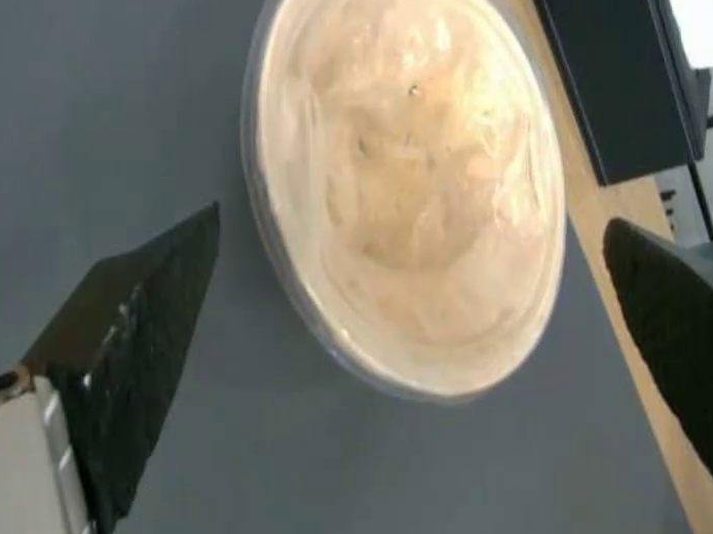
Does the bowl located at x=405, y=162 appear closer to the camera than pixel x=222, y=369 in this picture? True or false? false
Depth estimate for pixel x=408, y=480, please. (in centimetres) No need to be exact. 29 cm
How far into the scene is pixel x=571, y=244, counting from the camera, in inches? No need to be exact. 18 in
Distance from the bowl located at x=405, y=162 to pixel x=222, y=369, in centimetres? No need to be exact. 12 cm
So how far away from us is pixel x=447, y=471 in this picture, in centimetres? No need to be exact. 31 cm
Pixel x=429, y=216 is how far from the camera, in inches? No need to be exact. 11 in
